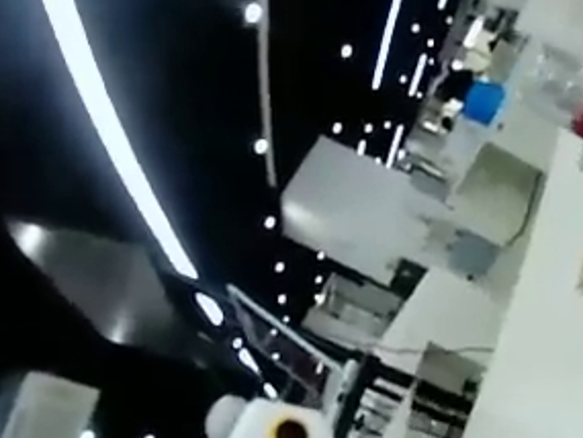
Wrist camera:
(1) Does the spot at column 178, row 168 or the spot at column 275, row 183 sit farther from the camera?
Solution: The spot at column 275, row 183.
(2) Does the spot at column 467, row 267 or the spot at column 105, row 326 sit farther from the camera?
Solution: The spot at column 467, row 267.
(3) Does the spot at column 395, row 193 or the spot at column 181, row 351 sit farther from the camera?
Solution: The spot at column 395, row 193.
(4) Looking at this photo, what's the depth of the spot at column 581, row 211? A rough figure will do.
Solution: 0.5 m.
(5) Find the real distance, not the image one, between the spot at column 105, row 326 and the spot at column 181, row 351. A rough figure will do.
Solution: 0.2 m.
